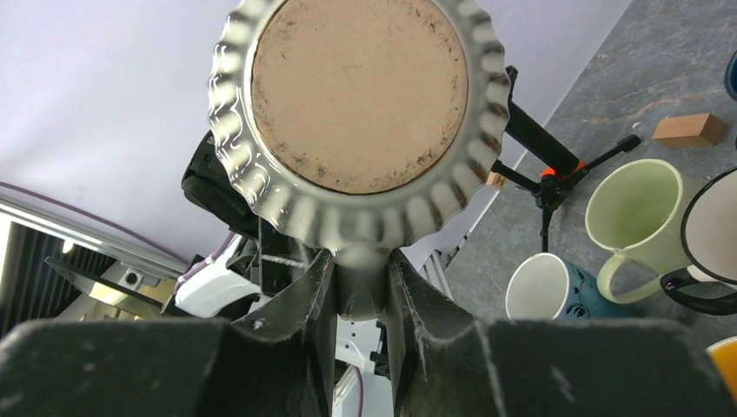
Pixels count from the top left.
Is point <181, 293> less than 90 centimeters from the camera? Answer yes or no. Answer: yes
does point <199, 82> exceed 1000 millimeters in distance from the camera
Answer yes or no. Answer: no
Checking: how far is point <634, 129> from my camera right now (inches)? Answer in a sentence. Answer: The distance between the lens and point <634, 129> is 18.5 inches.
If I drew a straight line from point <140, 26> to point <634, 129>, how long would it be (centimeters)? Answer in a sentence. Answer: The actual distance between point <140, 26> and point <634, 129> is close to 76.4 centimeters.
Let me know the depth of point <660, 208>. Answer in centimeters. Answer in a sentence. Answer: Measured from the camera, point <660, 208> is 34.5 centimeters away.
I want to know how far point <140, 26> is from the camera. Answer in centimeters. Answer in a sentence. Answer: The depth of point <140, 26> is 62.5 centimeters.
